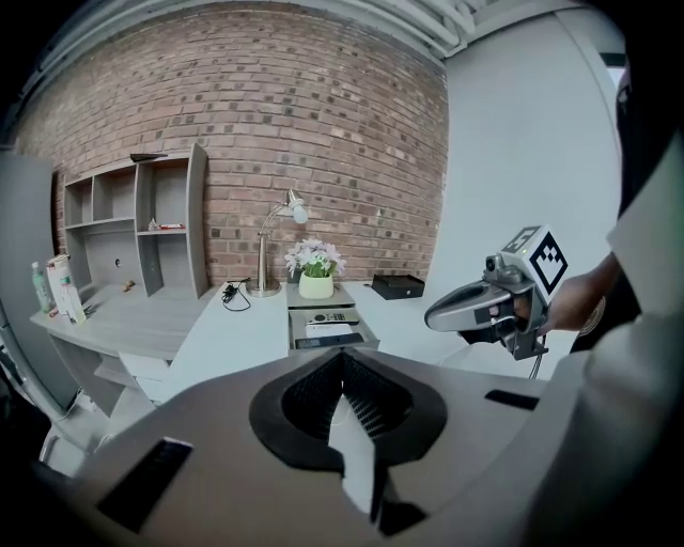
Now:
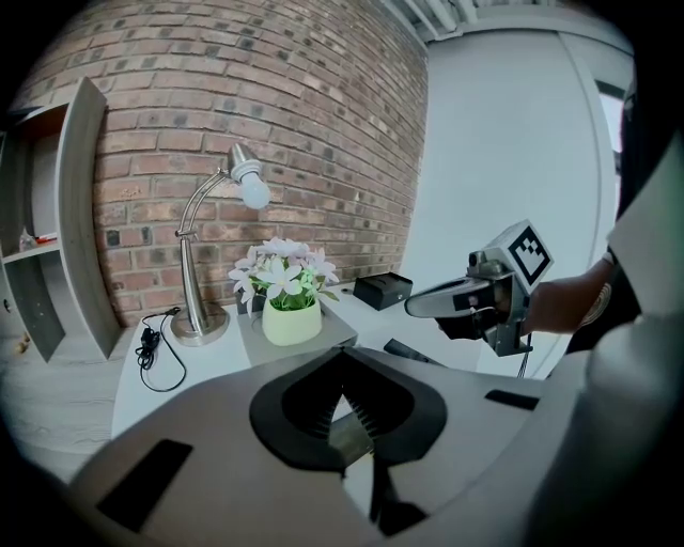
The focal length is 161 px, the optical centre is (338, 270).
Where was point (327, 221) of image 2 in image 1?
[353, 231]
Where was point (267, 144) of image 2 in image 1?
[311, 182]
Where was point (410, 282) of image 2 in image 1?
[423, 283]
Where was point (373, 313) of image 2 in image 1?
[383, 302]
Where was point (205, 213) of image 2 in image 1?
[274, 224]
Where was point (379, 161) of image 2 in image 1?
[398, 183]
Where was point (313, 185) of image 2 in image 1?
[343, 206]
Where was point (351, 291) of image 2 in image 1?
[370, 285]
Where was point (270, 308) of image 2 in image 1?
[304, 277]
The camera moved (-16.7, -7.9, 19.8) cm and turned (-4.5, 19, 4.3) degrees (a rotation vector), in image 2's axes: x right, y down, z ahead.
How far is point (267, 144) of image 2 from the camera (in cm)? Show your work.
Same point in image 1: (311, 182)
Lens distortion: too large to triangulate
Estimated depth: about 36.9 cm
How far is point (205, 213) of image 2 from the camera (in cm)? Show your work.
Same point in image 1: (274, 224)
Lens distortion: too large to triangulate
Estimated depth: about 33.9 cm
